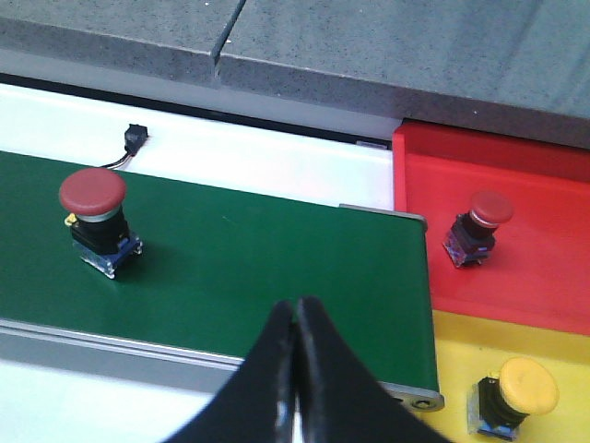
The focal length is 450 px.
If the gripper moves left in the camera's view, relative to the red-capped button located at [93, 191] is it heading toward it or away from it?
toward it
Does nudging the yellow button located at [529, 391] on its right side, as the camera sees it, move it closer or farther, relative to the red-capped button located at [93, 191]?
closer
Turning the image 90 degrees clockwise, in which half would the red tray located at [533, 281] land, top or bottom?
bottom
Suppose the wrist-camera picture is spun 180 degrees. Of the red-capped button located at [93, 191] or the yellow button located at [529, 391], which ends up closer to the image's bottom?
the red-capped button
